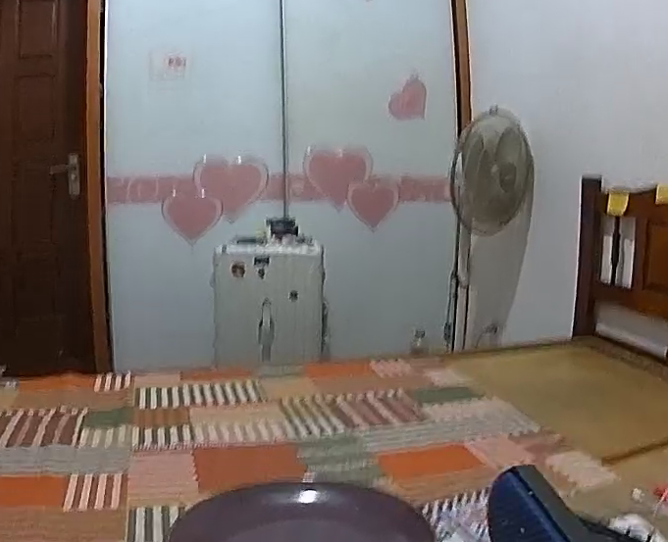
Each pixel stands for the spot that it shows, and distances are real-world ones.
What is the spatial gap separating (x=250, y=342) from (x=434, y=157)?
1135 millimetres

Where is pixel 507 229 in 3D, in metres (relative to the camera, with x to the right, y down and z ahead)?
(0.670, -0.160, 2.253)

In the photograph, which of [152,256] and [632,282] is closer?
[632,282]

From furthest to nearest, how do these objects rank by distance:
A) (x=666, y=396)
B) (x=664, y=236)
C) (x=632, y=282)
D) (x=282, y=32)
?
(x=282, y=32) → (x=632, y=282) → (x=664, y=236) → (x=666, y=396)

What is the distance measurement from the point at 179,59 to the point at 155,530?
1.87 m

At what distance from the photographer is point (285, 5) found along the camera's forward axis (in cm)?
225.0

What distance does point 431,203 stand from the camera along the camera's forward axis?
8.290ft

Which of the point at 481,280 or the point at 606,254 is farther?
the point at 481,280

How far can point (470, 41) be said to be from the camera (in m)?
2.48

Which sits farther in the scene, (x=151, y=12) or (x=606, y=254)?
(x=151, y=12)

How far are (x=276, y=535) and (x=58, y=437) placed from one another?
0.76 m

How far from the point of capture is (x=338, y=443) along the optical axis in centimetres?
107.2

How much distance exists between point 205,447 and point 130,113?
1526 millimetres

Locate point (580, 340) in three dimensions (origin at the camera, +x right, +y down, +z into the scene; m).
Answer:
(0.802, 0.213, 1.828)

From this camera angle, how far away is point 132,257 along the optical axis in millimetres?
2191

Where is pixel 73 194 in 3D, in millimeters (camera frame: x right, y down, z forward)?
(-1198, -367, 2598)

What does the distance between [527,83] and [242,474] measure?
1814 mm

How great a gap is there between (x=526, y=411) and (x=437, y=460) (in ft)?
1.10

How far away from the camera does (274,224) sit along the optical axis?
6.900 ft

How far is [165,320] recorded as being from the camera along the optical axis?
225.0cm

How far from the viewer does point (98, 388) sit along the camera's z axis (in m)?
1.30

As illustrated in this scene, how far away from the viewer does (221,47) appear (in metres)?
2.20

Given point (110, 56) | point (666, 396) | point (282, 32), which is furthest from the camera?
point (282, 32)
